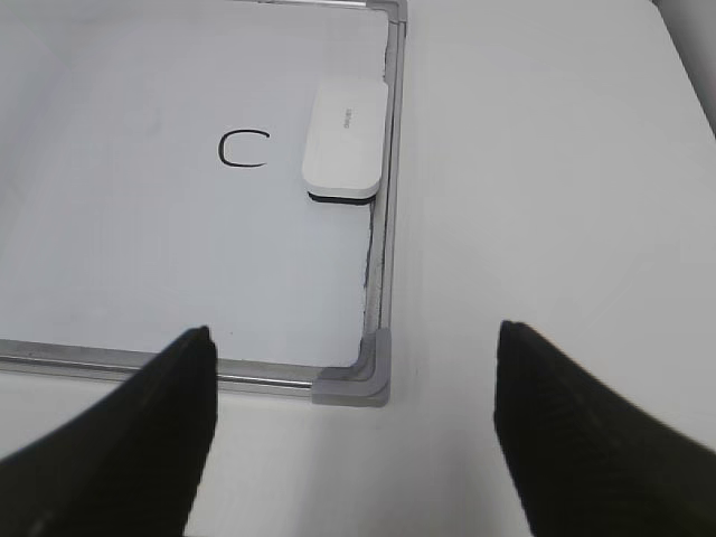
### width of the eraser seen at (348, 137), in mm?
61 millimetres

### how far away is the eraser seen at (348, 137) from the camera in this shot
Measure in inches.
17.1 inches

